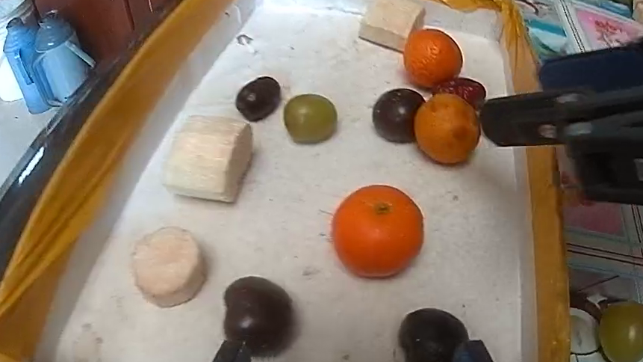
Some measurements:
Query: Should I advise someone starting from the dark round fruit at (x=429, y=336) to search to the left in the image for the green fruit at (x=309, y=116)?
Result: yes
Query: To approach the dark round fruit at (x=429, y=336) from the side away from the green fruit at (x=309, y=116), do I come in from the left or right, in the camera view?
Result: right
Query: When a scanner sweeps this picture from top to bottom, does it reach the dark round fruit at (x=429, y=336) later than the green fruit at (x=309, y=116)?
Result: yes
